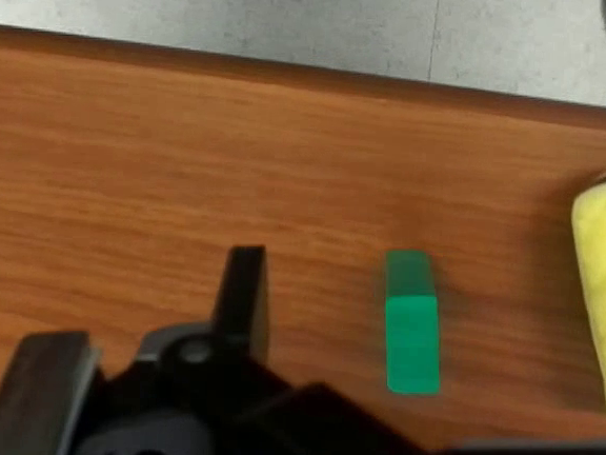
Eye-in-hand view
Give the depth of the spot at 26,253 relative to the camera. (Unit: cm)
29.5
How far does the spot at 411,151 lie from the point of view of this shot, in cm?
26.8
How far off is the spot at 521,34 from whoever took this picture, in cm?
95.0
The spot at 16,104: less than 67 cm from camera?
yes
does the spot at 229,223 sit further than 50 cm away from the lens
no
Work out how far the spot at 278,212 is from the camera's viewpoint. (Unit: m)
0.279
